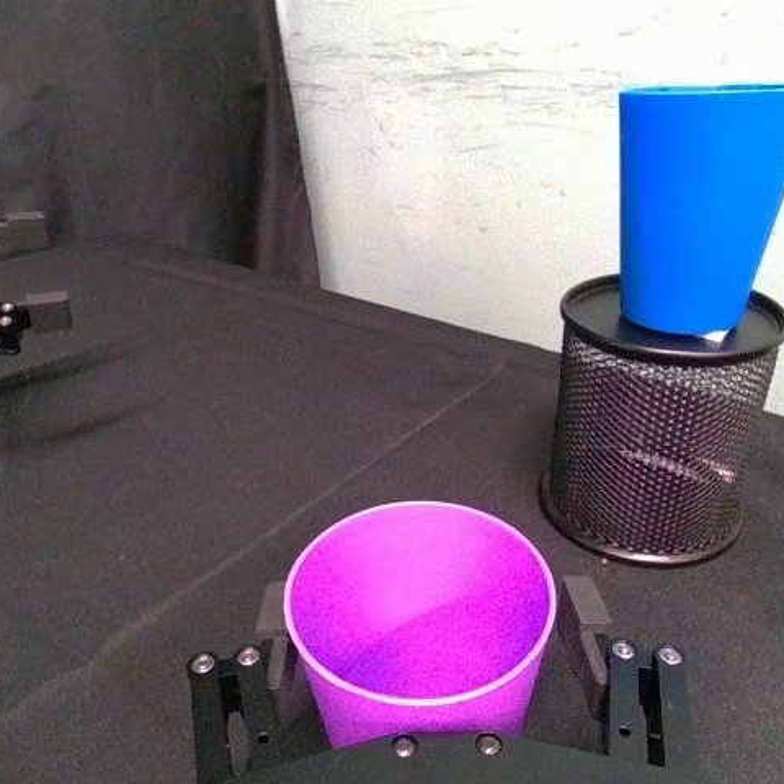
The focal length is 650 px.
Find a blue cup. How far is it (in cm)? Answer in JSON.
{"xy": [708, 154], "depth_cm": 20.0}
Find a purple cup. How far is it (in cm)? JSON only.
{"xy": [422, 603], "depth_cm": 17.0}
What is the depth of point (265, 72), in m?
0.854
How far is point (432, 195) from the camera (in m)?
0.809
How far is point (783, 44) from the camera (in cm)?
50.5
